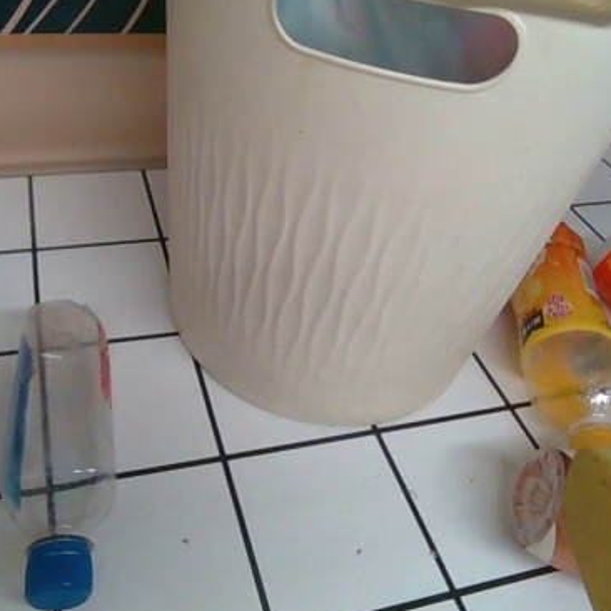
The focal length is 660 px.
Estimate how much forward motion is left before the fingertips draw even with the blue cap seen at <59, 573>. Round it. 5 inches
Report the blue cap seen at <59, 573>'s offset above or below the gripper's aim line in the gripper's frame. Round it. down: 8 inches
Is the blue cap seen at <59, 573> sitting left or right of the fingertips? left
